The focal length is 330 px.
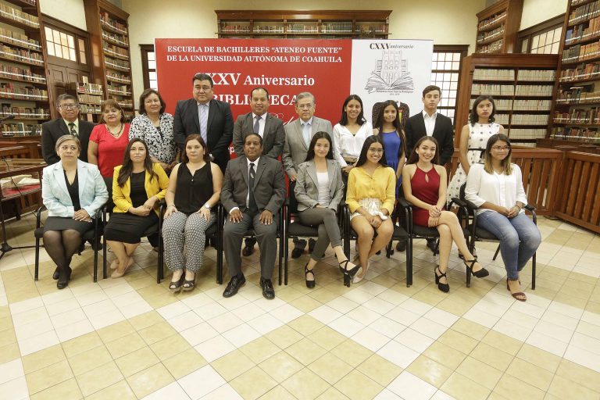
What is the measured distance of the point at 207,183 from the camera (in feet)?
9.78

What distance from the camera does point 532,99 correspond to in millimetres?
7574

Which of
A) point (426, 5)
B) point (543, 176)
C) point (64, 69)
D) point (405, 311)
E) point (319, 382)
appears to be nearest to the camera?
point (319, 382)

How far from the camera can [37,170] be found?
3664 millimetres

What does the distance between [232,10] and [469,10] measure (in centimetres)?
637

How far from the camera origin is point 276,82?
427 centimetres

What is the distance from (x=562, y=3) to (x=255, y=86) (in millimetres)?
6955

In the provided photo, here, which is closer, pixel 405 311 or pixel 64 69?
pixel 405 311

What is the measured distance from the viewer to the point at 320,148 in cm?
295

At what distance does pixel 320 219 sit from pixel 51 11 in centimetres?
815

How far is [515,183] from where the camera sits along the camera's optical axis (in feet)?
9.72

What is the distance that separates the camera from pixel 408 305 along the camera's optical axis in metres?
2.57

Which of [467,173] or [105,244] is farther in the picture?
[467,173]

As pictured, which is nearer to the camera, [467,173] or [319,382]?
[319,382]

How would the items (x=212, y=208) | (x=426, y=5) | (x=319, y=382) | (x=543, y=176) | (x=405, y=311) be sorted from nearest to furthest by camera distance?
(x=319, y=382)
(x=405, y=311)
(x=212, y=208)
(x=543, y=176)
(x=426, y=5)

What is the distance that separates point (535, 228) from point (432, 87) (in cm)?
159

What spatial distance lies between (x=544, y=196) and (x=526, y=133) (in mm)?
2979

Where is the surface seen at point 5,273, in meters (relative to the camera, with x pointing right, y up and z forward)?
(-2.69, -0.67, 3.04)

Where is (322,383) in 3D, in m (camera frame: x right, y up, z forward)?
(0.12, -0.98, 1.77)

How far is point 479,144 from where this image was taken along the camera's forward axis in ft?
11.1

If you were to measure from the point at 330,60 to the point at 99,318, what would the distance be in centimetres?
367

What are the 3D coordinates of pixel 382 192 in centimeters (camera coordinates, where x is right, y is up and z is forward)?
(74, 7, 298)

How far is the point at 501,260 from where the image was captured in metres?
3.43
